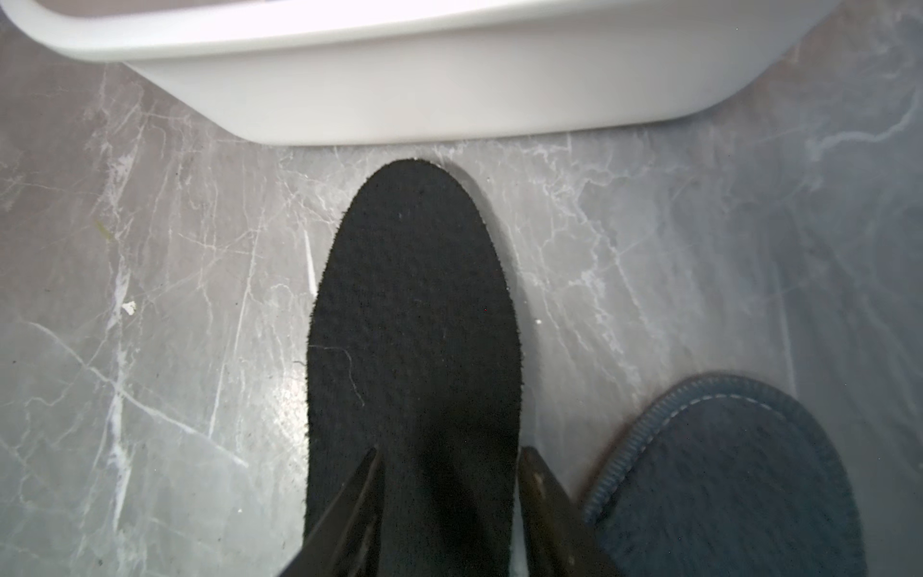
(1) Teleop check — nudging the hand 5 cm forward, would it still be short of the black foot-shaped insole @ <415, 373>?
(A) Yes
(B) No
Solution: B
(2) The gripper needs to line up with the black foot-shaped insole @ <415, 373>; what side-to-side move does that take?
Solution: 1.4 cm to the left
(3) How far should the fingers shift up or down, in the wrist frame, to be in line with the black foot-shaped insole @ <415, 373>?
Solution: 0.6 cm up
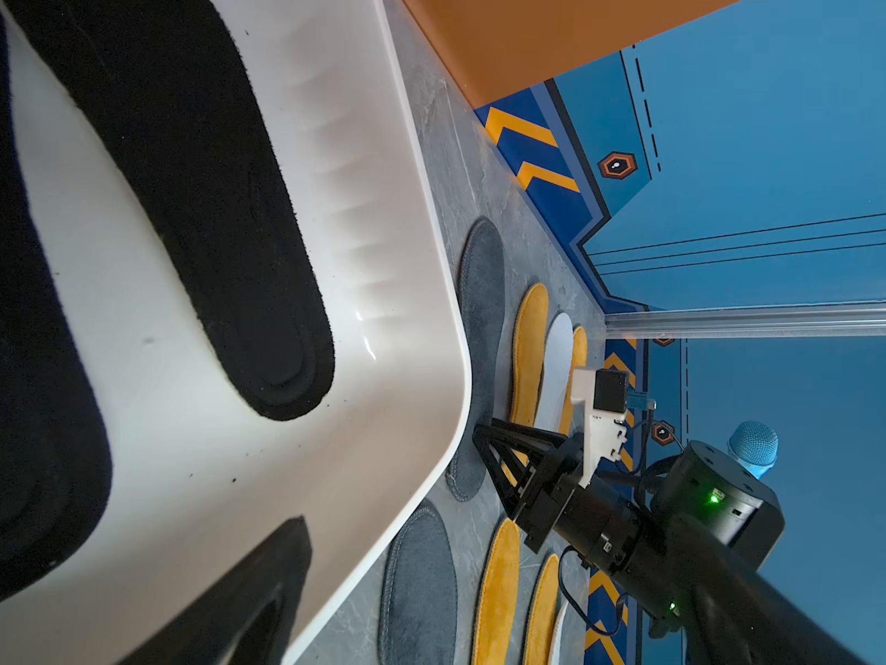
(4) Teleop check — nudging the hand 27 cm forward, would it still be short of the black insole @ <147, 65>?
(A) Yes
(B) No
Solution: B
(5) The gripper needs to line up with the black insole @ <147, 65>; what side-to-side move does that take?
(A) 14.2 cm to the left
(B) 14.2 cm to the right
Solution: A
(6) How far should the fingers shift up or down, in the wrist frame, to be in line with the black insole @ <147, 65>?
(A) 10.9 cm down
(B) 10.9 cm up
Solution: B
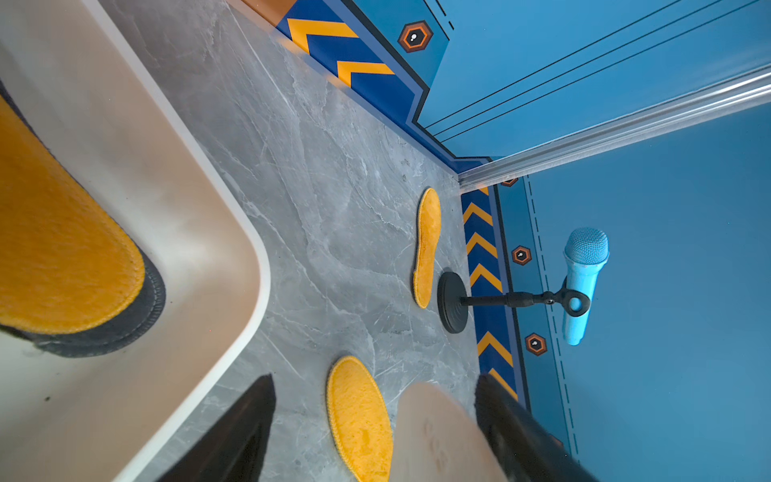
(7) Teleop check — nudging the hand 18 cm forward, would it still be short of the blue microphone @ <587, 252>?
(A) No
(B) Yes
Solution: B
(8) The gripper needs to line up with the blue microphone @ <587, 252>; what side-to-side move does that take?
(A) 27.3 cm to the left
(B) 27.3 cm to the right
Solution: B
